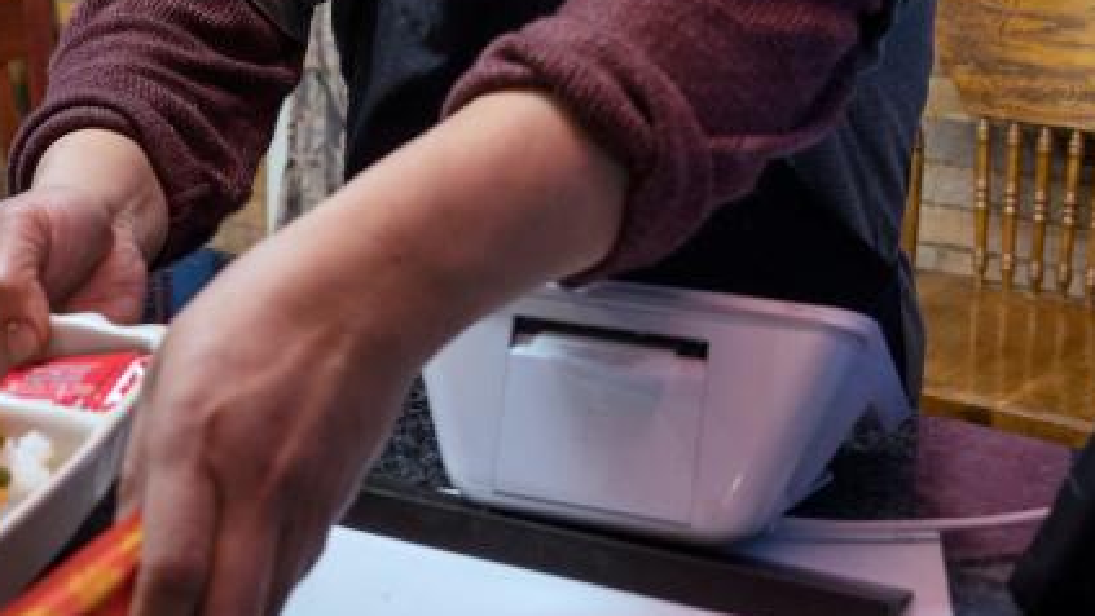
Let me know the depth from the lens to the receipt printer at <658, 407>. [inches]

Roughly 39.5 in from the viewpoint.

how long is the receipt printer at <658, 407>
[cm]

I'd say 19.3 cm.

